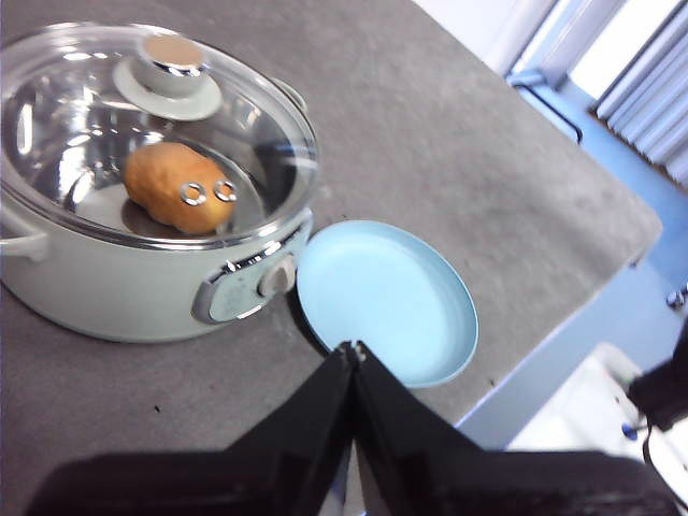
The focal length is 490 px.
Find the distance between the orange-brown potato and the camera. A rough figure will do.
~15 in
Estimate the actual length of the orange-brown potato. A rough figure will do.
~4 in
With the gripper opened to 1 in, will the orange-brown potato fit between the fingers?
no
